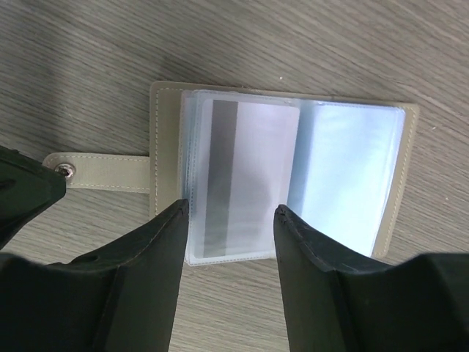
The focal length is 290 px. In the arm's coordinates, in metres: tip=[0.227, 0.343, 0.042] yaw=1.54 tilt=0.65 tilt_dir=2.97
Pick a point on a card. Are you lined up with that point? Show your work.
Card: at (253, 169)
Where the gripper would land if lowered straight down: (228, 204)
Error right in the image ≈ 0.013 m
Error up in the image ≈ 0.019 m
Image right, in the arm's axes = (cos(yaw), sin(yaw)) = (cos(1.54), sin(1.54)) = (0.031, 1.000)
Image up, in the arm's axes = (-sin(yaw), cos(yaw)) = (-1.000, 0.031)
Move = error right × image right + error up × image up = 0.013 × (0.031, 1.000) + 0.019 × (-1.000, 0.031) = (-0.019, 0.014) m
Goal = tip + move = (0.227, 0.343) + (-0.019, 0.014) = (0.208, 0.357) m
Length of the move = √((-0.019)² + 0.014²) = 0.024 m
Lined up (within 0.02 m)? 0.024 ≥ 0.02, so no
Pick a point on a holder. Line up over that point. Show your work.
Holder: at (165, 147)
Where the gripper would land if lowered straight down: (228, 204)
Error right in the image ≈ -0.035 m
Error up in the image ≈ 0.030 m
Image right, in the arm's axes = (cos(yaw), sin(yaw)) = (cos(1.54), sin(1.54)) = (0.031, 1.000)
Image up, in the arm's axes = (-sin(yaw), cos(yaw)) = (-1.000, 0.031)
Move = error right × image right + error up × image up = -0.035 × (0.031, 1.000) + 0.030 × (-1.000, 0.031) = (-0.031, -0.034) m
Goal = tip + move = (0.227, 0.343) + (-0.031, -0.034) = (0.196, 0.309) m
Length of the move = √((-0.031)² + (-0.034)²) = 0.046 m
Lined up to begin with (within 0.02 m)? 0.046 ≥ 0.02, so no
